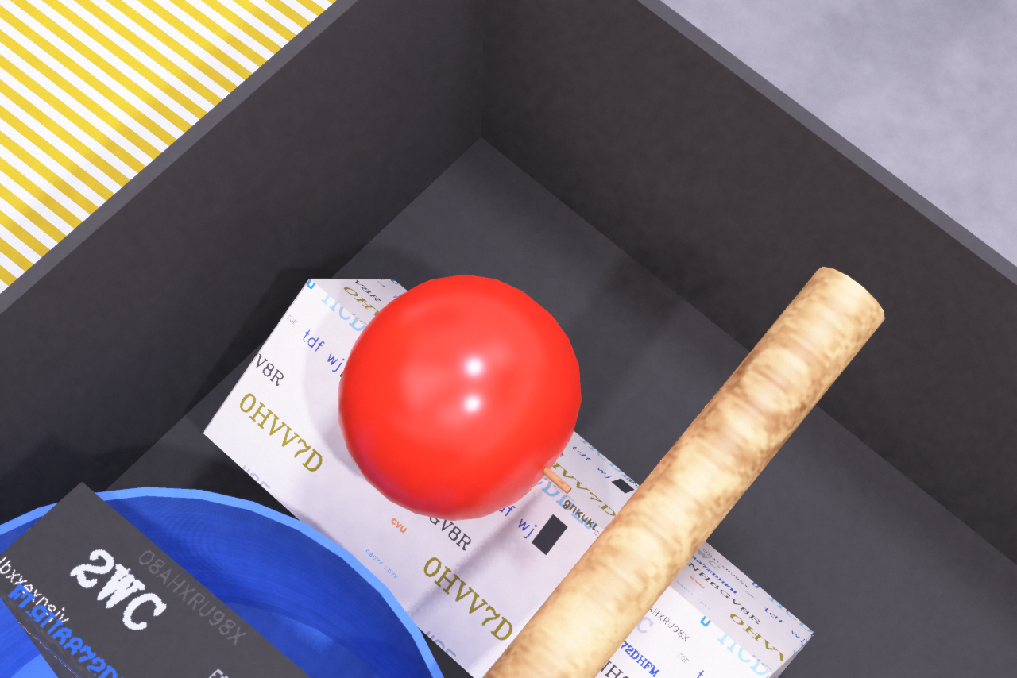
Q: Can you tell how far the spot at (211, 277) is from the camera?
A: 654 mm
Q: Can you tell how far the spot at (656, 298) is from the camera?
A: 745 mm
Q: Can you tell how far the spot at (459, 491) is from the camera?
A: 551 mm
